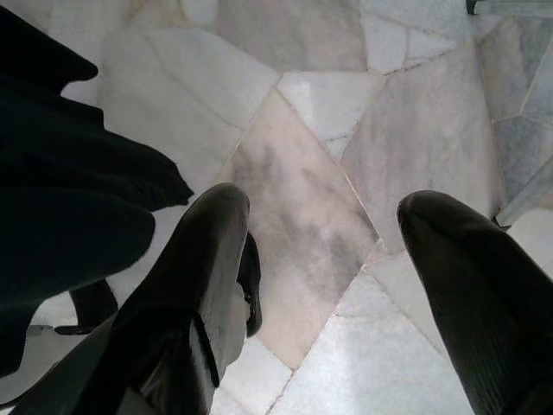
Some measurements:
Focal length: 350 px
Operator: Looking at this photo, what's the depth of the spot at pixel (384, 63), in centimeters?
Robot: 61.4 centimeters.
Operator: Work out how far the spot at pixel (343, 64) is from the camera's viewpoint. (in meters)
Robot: 0.618 meters.
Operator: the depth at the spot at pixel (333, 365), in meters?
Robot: 0.626 meters.
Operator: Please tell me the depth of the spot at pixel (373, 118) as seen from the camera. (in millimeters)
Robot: 618 millimeters.
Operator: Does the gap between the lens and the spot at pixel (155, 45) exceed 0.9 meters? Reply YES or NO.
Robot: NO.
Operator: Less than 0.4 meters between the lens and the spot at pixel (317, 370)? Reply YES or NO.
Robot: NO.
